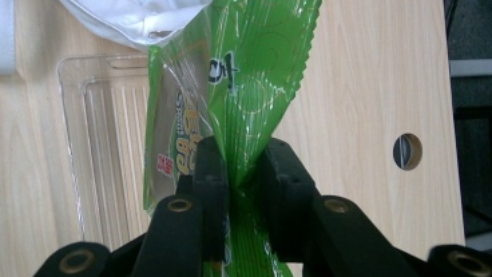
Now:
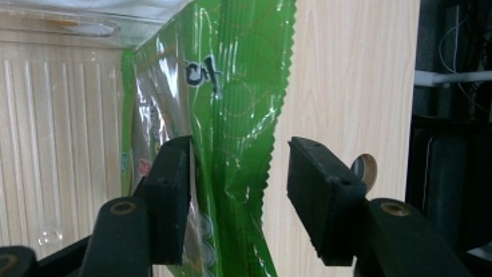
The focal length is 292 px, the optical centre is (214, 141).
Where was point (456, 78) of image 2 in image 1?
out of view
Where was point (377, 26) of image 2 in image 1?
[402, 26]
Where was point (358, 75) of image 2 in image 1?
[390, 68]
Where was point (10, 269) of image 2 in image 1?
on the gripper
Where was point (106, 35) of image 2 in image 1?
hidden
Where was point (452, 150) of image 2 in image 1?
out of view
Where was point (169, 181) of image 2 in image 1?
on the gripper
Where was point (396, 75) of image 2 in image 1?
[428, 64]
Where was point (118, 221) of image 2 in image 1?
on the gripper
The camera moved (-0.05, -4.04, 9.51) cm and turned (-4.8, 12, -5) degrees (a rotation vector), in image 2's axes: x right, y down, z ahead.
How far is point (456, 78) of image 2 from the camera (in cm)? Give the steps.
Same point in image 1: out of view, so can't triangulate
Depth ≈ 123.7 cm
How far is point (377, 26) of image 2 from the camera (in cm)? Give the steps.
Same point in image 1: (402, 26)
Lens distortion: small
With the camera's turn undone = (402, 26) rotated by (4.8, -12, 5) degrees = (338, 24)
Shift in x = 338 − 377 = -39 px
Pixels from centre = 338 − 214 = 124 px
Depth = (focal length × move right − pixels from centre × move ahead) / shift = (292 × (-0.05) − 124 × 9.51) / (-39) = (-14.6 − 1179.24) / (-39) = -1193.84 / (-39) = 30.6 cm
